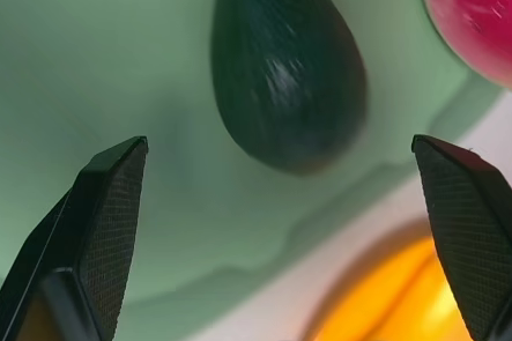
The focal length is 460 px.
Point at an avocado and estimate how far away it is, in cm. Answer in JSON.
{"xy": [287, 61], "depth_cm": 16.5}
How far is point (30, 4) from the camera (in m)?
0.154
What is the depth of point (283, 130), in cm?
17.5
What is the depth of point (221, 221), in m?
0.198
